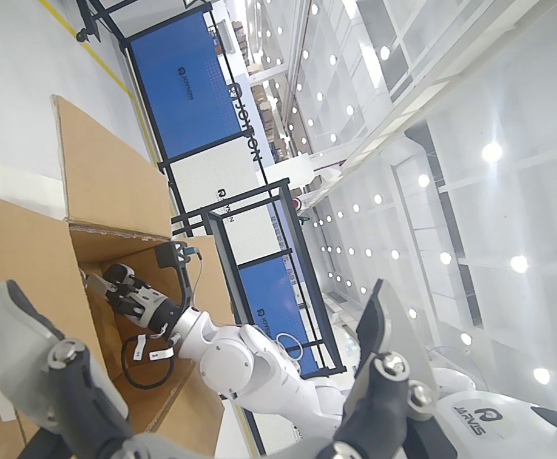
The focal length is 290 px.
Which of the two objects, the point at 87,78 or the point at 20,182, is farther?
the point at 87,78

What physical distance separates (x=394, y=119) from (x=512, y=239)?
2.41 meters

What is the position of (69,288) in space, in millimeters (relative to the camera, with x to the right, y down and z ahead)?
(-175, 48, 216)

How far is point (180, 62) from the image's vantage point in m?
3.36

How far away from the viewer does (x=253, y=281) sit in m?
3.34

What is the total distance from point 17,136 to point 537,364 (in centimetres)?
627.6

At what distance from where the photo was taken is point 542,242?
4108mm

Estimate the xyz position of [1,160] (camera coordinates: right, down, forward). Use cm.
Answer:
(-120.6, -32.0, 111.6)

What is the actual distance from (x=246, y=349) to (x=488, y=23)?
5.05m

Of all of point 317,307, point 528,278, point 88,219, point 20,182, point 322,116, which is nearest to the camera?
point 88,219

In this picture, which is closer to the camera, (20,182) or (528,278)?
(20,182)

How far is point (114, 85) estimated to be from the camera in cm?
279.3

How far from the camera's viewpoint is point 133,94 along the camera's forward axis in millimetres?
3193

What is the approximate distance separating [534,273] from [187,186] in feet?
15.44

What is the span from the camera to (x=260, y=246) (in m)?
3.35

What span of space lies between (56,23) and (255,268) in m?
2.77

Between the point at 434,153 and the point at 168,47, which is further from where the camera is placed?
the point at 434,153

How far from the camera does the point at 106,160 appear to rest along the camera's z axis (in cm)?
31.8

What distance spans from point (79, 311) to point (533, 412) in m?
0.61

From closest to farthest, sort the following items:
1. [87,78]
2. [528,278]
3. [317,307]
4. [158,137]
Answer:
[317,307], [87,78], [158,137], [528,278]

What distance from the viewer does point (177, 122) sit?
332.7 cm

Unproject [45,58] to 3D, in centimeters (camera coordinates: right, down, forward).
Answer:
(-147.9, -111.9, 173.3)

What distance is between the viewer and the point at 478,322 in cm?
509.3
